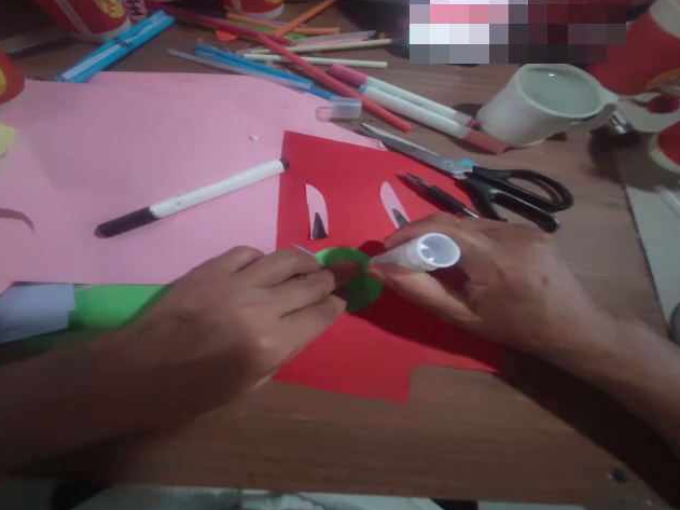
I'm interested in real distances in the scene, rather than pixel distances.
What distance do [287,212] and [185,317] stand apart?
109 millimetres

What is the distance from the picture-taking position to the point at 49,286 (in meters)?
0.183

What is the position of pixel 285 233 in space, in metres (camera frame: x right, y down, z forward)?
(-0.036, -0.020, 0.220)

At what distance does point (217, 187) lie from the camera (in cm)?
20.7

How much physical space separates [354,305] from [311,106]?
0.652 ft

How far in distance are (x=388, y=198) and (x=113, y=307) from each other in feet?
0.641

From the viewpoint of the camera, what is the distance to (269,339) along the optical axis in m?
0.148

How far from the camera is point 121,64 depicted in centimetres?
22.1

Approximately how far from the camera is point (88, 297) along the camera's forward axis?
190 millimetres

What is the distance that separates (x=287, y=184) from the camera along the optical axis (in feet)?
0.743

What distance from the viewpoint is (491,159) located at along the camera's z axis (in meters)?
0.264

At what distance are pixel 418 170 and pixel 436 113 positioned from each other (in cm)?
6.8

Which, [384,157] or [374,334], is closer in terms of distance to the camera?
[374,334]

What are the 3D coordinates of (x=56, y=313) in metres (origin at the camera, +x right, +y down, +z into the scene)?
(-0.157, 0.043, 0.180)

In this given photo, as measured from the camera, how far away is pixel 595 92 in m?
0.231

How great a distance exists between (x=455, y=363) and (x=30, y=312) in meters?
0.243

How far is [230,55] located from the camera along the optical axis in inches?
9.33

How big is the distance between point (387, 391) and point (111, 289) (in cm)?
17.6

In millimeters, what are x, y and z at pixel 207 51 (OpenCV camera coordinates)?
(-107, -220, 234)
